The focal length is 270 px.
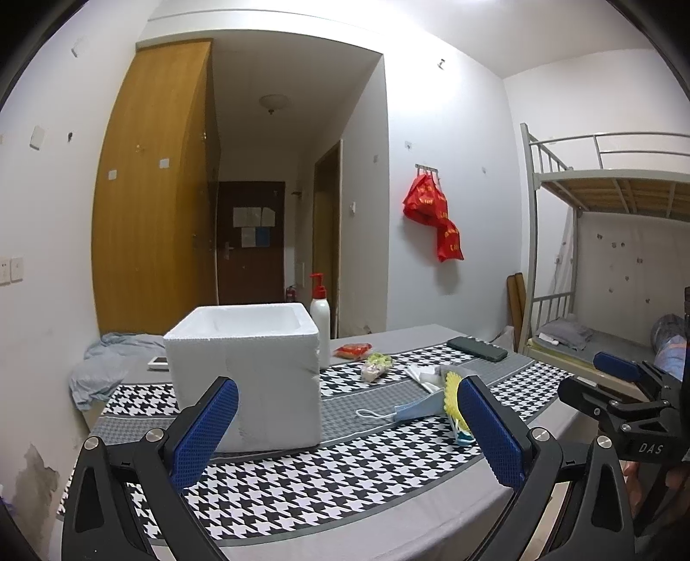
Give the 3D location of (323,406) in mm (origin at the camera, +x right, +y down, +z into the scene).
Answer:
(-39, 176, 414)

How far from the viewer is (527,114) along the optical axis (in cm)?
173.0

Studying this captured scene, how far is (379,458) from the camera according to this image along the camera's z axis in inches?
11.41

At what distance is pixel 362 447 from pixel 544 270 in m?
2.559

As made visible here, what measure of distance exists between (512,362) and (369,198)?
5.084 feet

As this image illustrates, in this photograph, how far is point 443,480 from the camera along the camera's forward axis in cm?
24.2

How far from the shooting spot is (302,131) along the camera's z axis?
9.712ft

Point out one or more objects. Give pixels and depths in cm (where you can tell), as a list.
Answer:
- blue face mask (410, 410): 36.1 cm
- white foam box (246, 371): 26.7 cm
- blue-grey cloth (112, 358)
- yellow foam net (452, 395)
- small snack bag (376, 367): 50.4 cm

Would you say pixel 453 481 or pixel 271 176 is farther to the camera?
pixel 271 176

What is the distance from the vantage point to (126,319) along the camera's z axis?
115.6cm

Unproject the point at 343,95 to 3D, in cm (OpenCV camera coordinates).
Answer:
(-3.6, -201.4, 204.2)

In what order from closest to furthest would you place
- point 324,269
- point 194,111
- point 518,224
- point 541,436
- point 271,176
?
point 541,436, point 194,111, point 518,224, point 324,269, point 271,176

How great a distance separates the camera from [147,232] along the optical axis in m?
1.131

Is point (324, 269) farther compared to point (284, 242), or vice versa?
point (284, 242)

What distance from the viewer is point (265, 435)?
0.287 meters

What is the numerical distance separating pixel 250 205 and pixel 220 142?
1096 millimetres

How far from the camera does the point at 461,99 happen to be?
1.642 meters

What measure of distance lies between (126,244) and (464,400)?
166.3 cm
